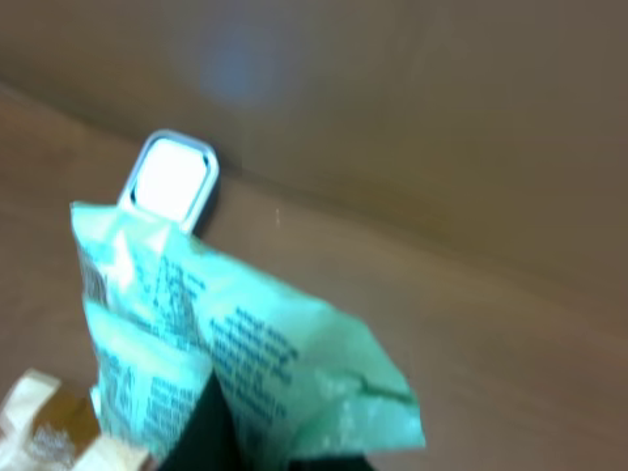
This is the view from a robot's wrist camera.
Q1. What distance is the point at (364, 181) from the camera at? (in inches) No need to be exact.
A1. Roughly 20 inches from the viewpoint.

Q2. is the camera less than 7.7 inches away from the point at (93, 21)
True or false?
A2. false

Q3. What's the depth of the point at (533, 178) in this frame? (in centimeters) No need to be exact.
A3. Around 43 centimeters.

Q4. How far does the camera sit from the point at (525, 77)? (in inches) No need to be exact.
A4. It's about 14 inches away.

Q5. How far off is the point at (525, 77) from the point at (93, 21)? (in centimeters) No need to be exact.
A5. Roughly 44 centimeters in a straight line.

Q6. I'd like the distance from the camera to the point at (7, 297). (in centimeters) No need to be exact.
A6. 45 centimeters or so.

